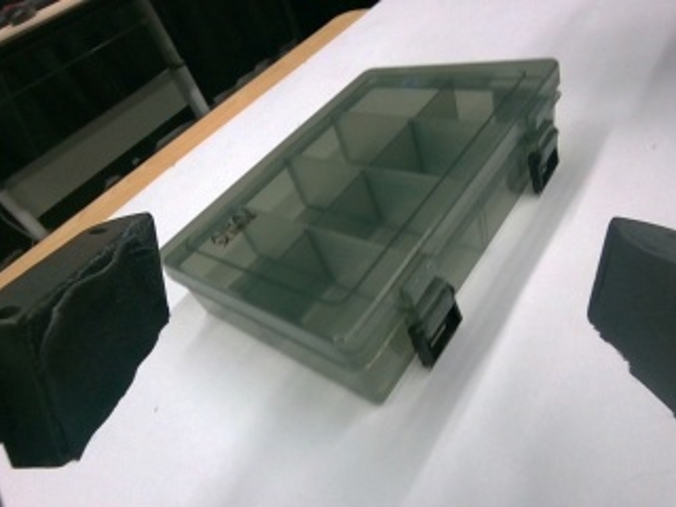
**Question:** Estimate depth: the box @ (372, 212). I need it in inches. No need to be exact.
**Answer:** Looks like 10 inches.

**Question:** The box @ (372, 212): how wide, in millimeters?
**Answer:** About 206 millimeters.

